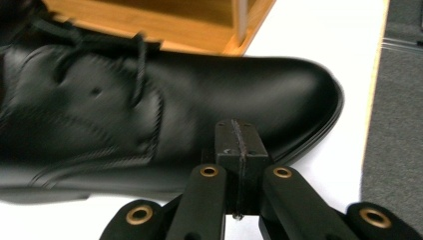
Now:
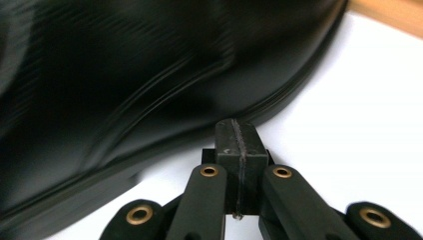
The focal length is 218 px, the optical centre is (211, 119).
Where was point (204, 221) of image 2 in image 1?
on the gripper
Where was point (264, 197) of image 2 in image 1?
on the gripper
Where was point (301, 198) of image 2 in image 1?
on the gripper
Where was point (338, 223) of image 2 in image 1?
on the gripper
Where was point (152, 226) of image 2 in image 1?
on the gripper
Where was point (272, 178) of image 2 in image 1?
on the gripper
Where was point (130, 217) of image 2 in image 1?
on the gripper
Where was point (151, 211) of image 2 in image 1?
on the gripper
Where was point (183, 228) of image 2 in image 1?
on the gripper
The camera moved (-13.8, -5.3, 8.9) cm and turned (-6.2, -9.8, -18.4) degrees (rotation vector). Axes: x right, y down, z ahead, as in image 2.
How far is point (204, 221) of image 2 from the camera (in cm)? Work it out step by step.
Match in image 1: it moves with the camera, so can't triangulate
Estimated depth ≈ 5.0 cm
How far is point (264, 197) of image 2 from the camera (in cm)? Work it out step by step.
Match in image 1: it moves with the camera, so can't triangulate
Estimated depth ≈ 7.1 cm
